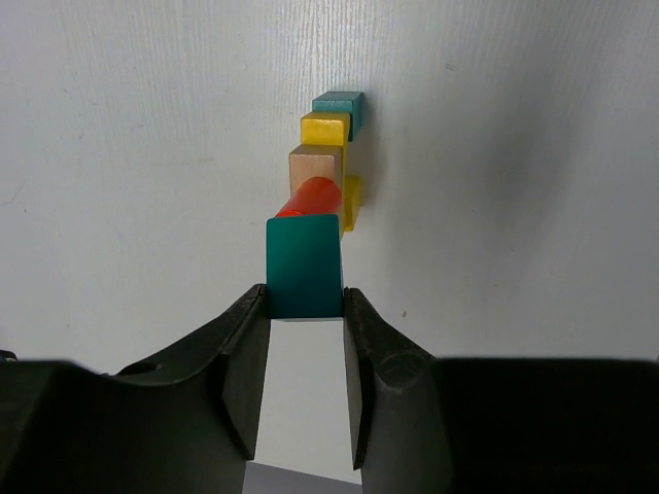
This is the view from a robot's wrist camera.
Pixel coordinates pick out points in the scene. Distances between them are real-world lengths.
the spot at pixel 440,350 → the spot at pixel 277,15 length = 301 millimeters
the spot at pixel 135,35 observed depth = 296 millimeters
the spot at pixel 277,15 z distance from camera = 272 millimeters
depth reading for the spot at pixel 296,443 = 462 millimeters
